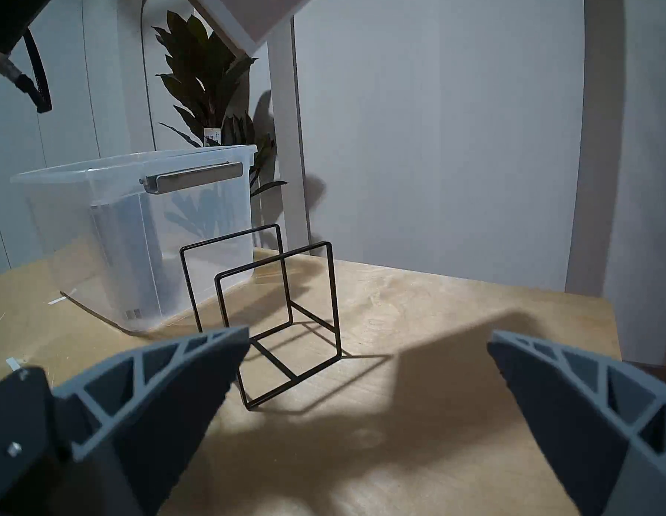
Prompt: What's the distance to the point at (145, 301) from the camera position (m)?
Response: 0.492

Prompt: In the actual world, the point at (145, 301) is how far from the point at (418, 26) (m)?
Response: 1.469

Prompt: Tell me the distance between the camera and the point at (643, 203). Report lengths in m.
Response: 1.145

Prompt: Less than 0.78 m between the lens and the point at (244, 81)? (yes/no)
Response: No

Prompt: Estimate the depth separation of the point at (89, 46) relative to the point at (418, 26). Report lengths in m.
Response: 0.871

